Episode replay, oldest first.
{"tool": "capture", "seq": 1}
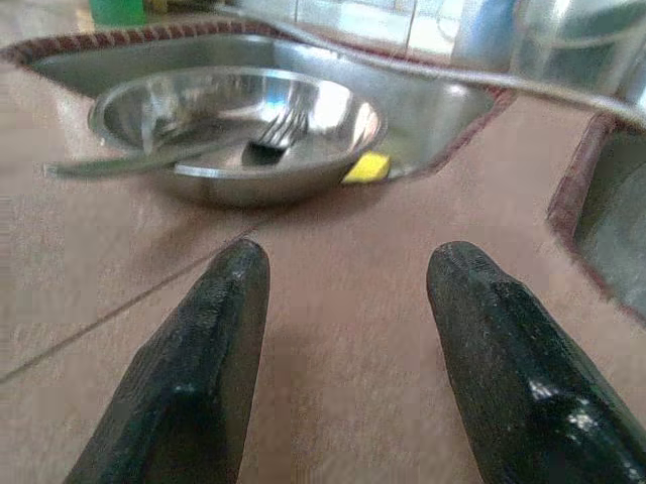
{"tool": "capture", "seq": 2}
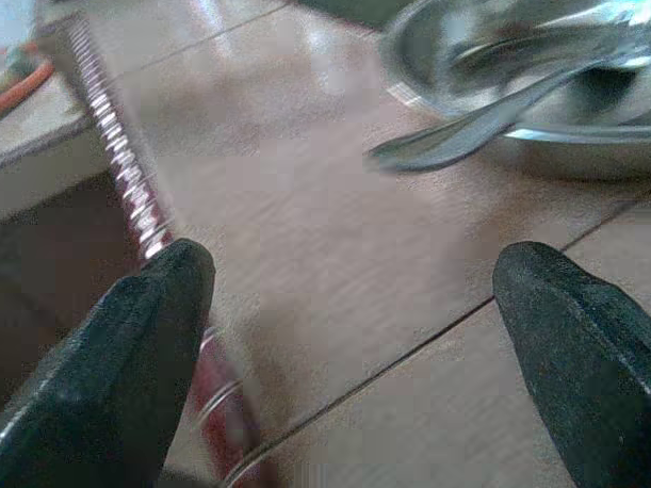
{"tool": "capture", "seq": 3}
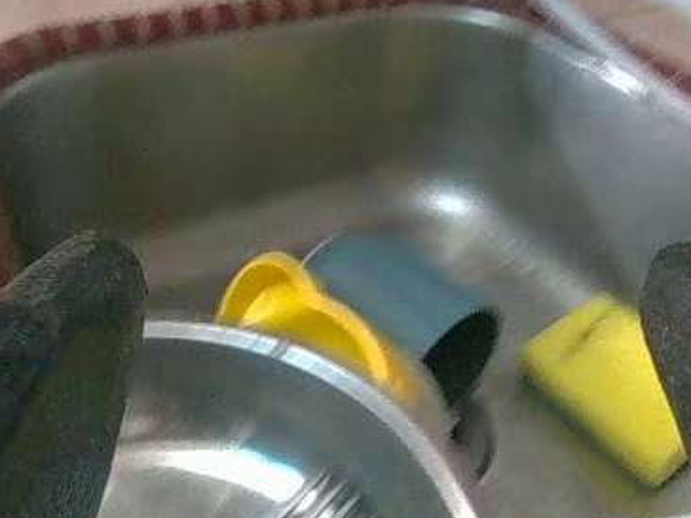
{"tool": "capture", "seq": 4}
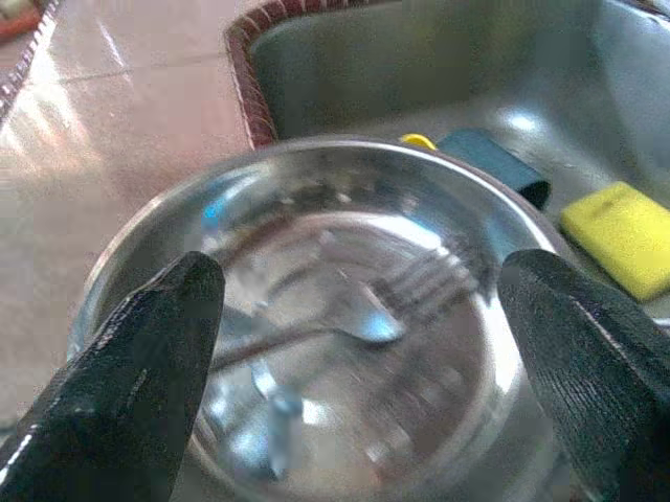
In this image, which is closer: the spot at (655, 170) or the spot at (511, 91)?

The spot at (655, 170).

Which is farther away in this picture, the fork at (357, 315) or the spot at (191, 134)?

The spot at (191, 134).

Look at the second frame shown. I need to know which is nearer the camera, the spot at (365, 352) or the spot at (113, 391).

The spot at (113, 391).

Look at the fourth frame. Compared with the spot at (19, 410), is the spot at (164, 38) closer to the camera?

No.

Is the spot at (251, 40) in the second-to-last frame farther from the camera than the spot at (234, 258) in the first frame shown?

Yes.

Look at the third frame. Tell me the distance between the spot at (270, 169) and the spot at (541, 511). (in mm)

Around 253 mm.

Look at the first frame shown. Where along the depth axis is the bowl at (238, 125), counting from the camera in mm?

Around 257 mm.

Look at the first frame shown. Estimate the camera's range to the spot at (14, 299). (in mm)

Around 128 mm.

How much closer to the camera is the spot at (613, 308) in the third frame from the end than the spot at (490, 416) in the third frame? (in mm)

333 mm.

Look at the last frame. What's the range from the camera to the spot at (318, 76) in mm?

Around 393 mm.

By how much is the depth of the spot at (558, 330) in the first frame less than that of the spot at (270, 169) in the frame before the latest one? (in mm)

416 mm.

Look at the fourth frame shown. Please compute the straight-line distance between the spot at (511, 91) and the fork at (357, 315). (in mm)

Around 391 mm.

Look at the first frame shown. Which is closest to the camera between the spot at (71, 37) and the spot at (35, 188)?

The spot at (35, 188).

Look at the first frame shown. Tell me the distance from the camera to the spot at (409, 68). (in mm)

Around 461 mm.

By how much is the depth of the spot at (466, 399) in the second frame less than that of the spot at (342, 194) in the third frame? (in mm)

416 mm.

